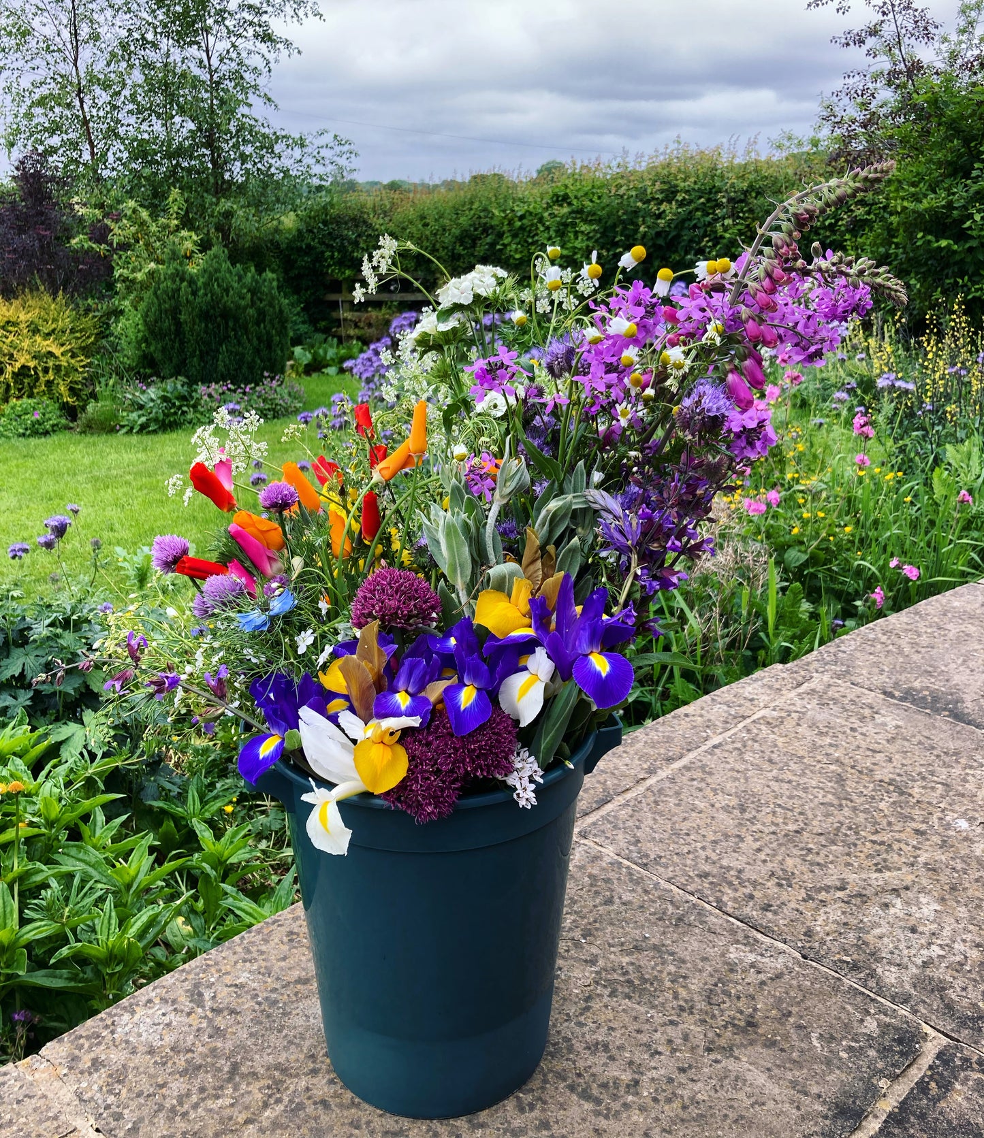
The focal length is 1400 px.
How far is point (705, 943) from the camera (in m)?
1.414
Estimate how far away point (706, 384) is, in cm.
121.3
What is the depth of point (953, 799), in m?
1.679
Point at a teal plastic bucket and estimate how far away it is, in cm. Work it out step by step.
Location: (438, 938)
Endpoints: (398, 1112), (472, 794)
Span in pixels = sqrt((472 - 398)**2 + (1112 - 794)**2) = 326 px
Actual span ~ 27.0 cm
Distance from the camera = focal length * actual span / span in pixels = 1400 * 27.0 / 326 = 116.0 cm
